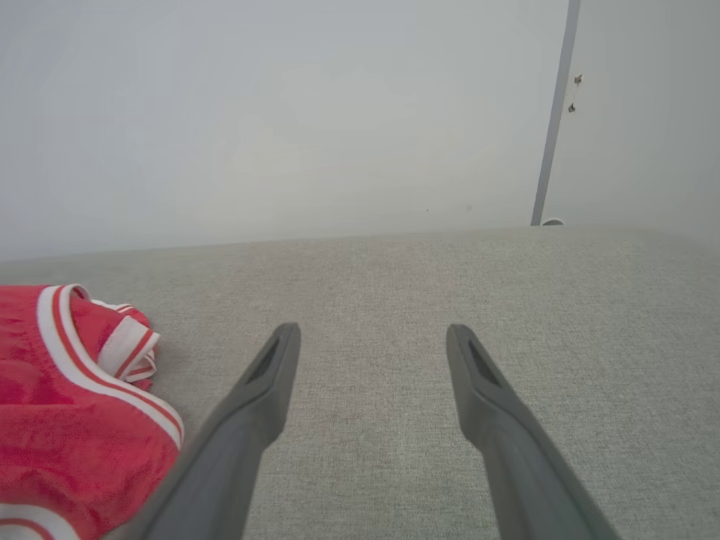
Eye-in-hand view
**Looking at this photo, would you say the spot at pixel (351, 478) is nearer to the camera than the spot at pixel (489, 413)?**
no

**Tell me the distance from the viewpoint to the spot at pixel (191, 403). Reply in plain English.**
The spot at pixel (191, 403) sits about 23.1 centimeters away.

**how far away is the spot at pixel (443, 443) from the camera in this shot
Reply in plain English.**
Somewhere near 19.7 centimeters.

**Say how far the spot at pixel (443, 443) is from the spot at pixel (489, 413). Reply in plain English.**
Straight line: 13.4 centimeters.

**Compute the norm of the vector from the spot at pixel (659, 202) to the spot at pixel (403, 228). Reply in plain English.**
Looks like 43.6 centimeters.

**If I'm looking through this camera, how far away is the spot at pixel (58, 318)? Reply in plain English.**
The depth is 20.3 centimeters.

